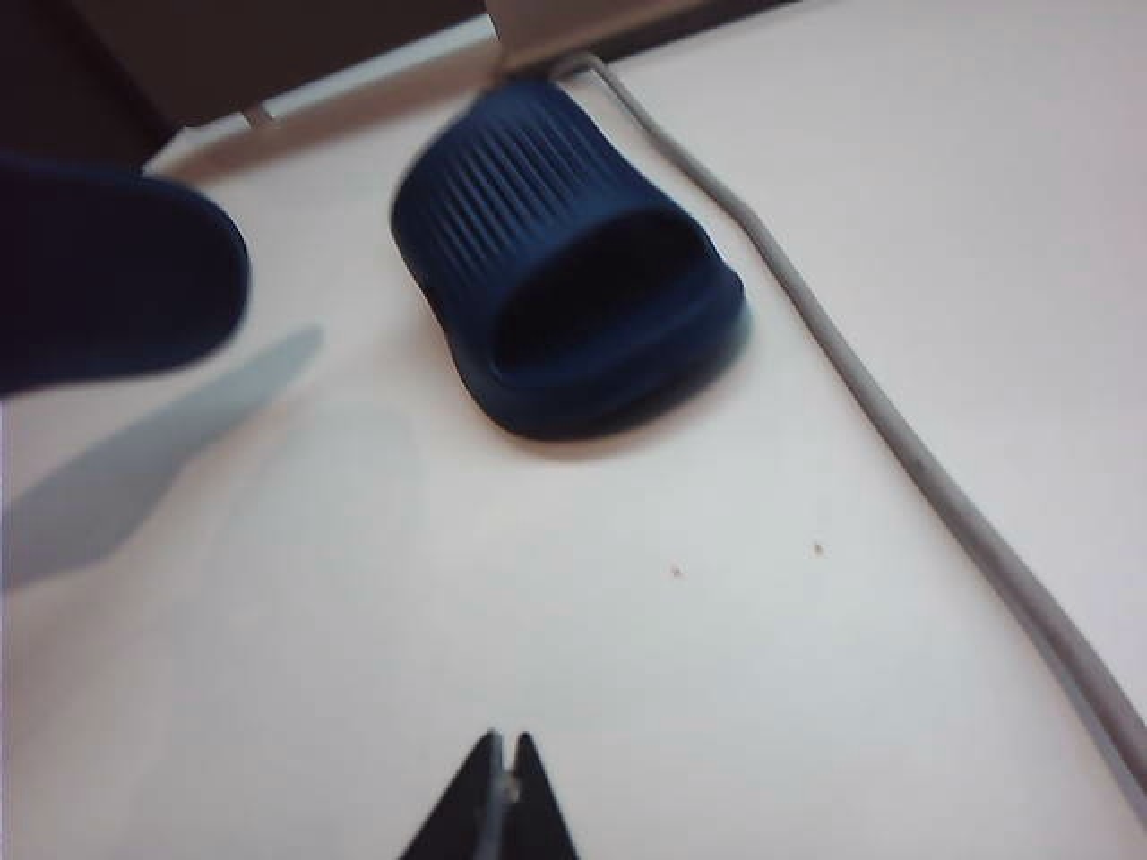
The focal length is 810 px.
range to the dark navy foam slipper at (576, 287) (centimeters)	33
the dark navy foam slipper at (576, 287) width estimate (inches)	4
